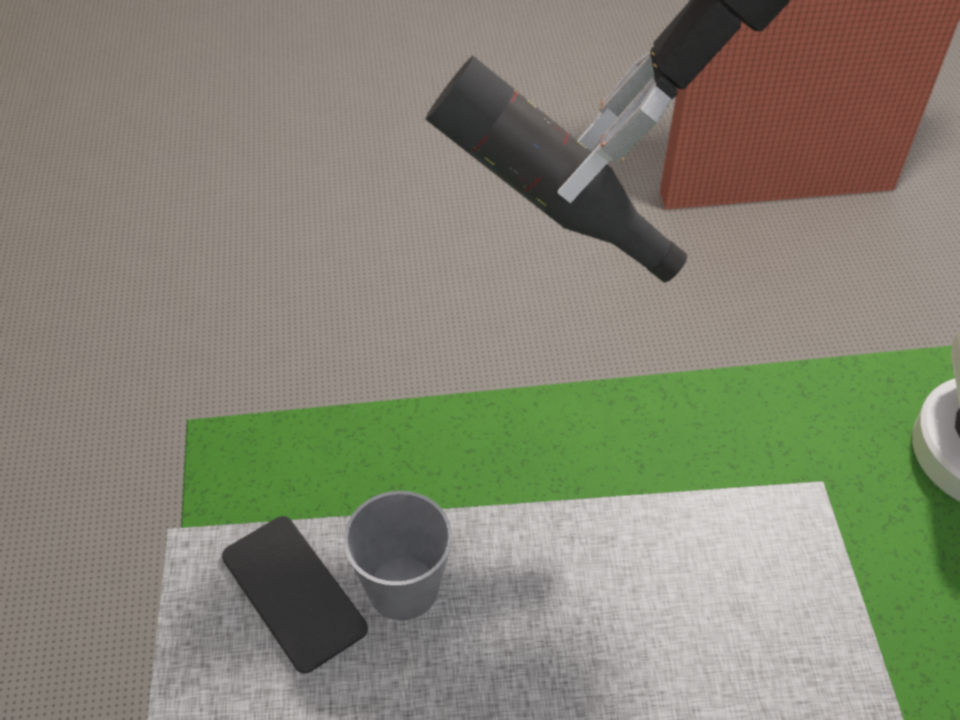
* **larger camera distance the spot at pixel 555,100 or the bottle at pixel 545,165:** the spot at pixel 555,100
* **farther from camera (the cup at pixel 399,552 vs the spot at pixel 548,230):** the spot at pixel 548,230
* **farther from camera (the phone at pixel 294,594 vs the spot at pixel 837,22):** the spot at pixel 837,22
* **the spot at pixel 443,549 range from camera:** 0.92 m
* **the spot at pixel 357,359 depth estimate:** 2.05 m
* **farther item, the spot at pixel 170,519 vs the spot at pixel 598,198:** the spot at pixel 170,519
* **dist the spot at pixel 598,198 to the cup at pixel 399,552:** 0.35 m
